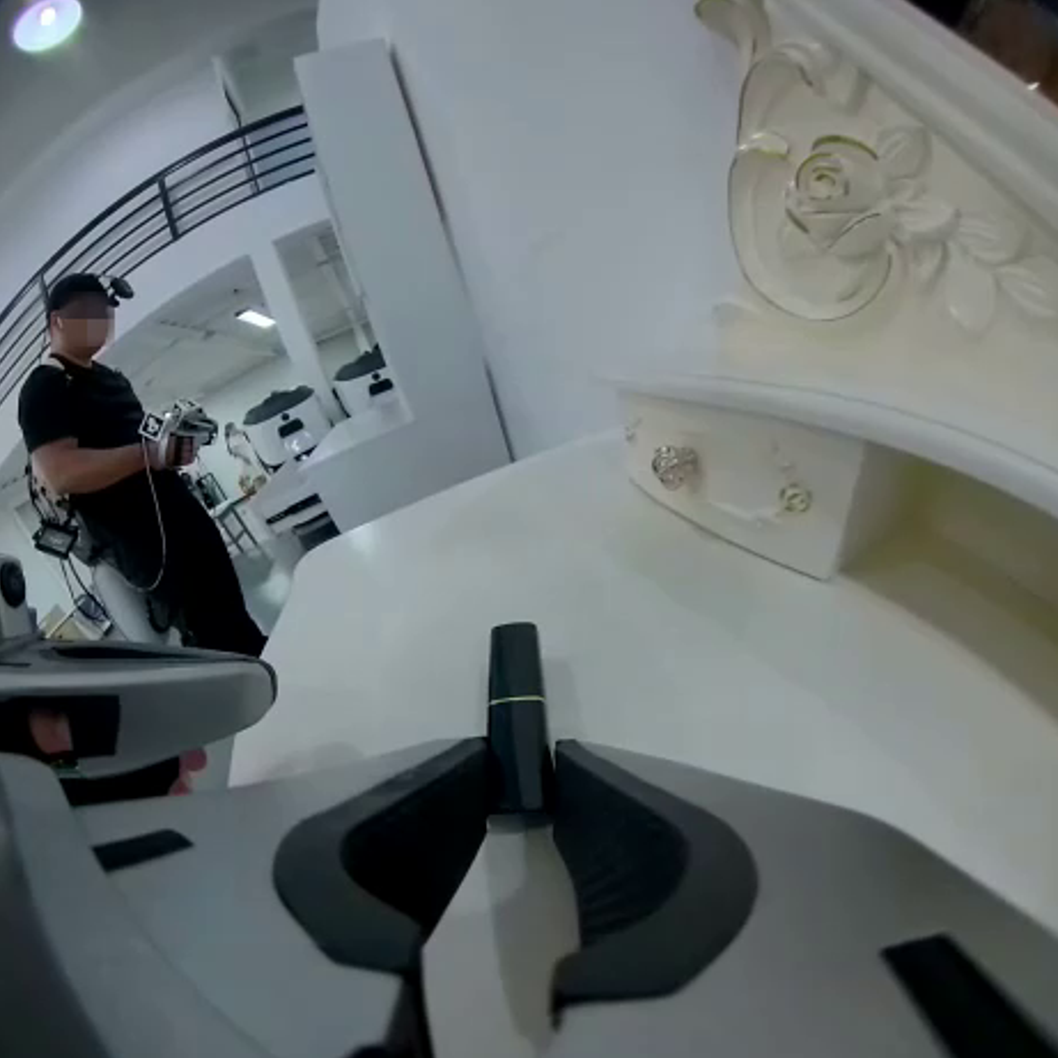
Q: In terms of depth, which comes first from the camera: the small closed drawer or the tube?
A. the tube
B. the small closed drawer
A: A
Q: What does the tube measure across (mm)? No need to be exact.
A: 21 millimeters
